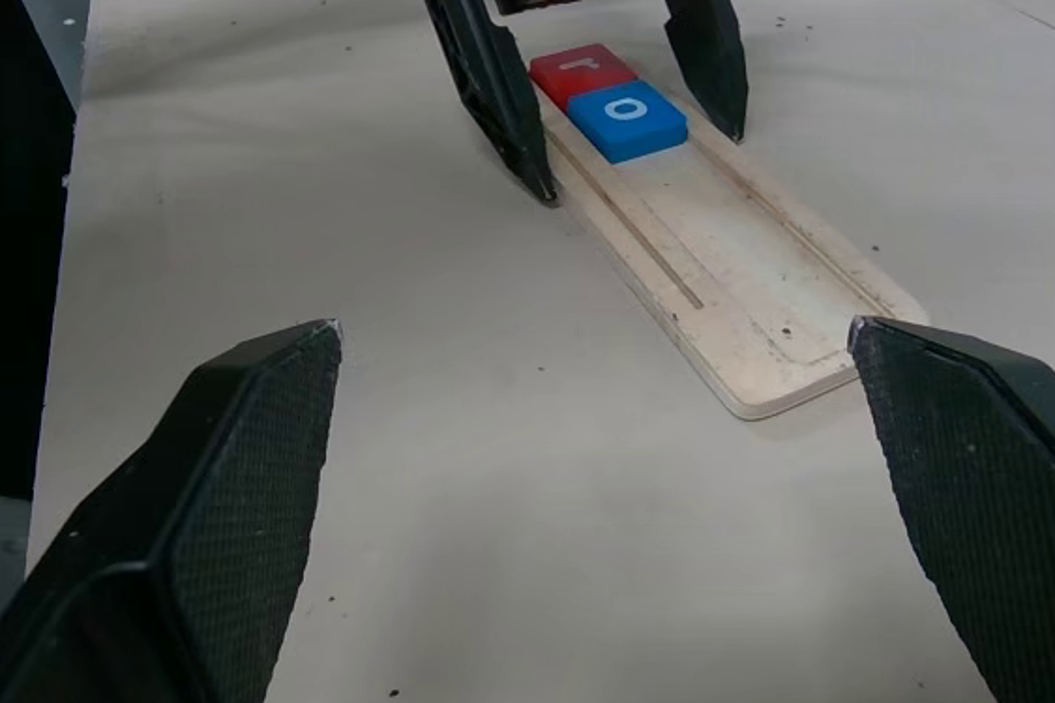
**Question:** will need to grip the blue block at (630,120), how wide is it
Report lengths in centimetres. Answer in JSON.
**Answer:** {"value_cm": 3.3}

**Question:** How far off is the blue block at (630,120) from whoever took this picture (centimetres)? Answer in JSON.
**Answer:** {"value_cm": 24.6}

